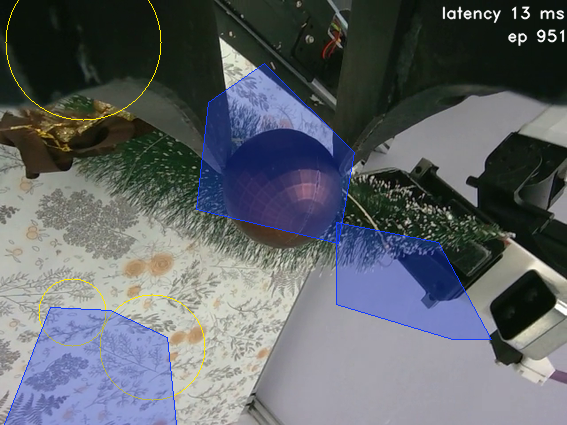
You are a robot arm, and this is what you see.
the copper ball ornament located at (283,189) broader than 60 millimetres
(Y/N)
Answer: N
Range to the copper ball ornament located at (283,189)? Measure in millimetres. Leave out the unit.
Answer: 125
